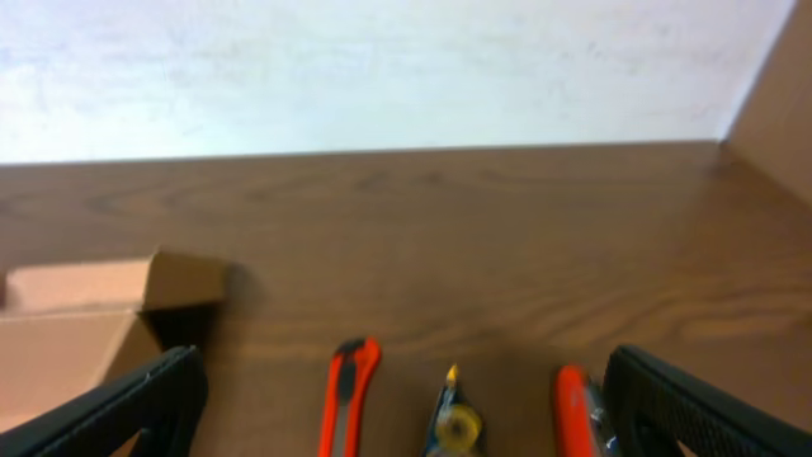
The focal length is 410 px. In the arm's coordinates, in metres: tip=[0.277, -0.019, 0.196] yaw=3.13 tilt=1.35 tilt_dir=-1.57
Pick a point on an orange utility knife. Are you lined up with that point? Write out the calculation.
Orange utility knife: pixel (357, 357)
Going straight down, the gripper lands: below the picture
Gap right in the picture ≈ -0.042 m
Gap up in the picture ≈ 0.142 m
Picture right, in the arm's axes = (cos(yaw), sin(yaw)) = (cos(3.13), sin(3.13)) = (-1.000, 0.012)
Picture up, in the arm's axes = (-sin(yaw), cos(yaw)) = (-0.012, -1.000)
Move = gap right × picture right + gap up × picture up = -0.042 × (-1.000, 0.012) + 0.142 × (-0.012, -1.000) = (0.040, -0.143) m
Target = tip + move = (0.277, -0.019) + (0.040, -0.143) = (0.317, -0.162) m
Distance to move = √(0.040² + (-0.143)²) = 0.148 m
Lined up (within 0.02 m)? 0.148 ≥ 0.02, so no
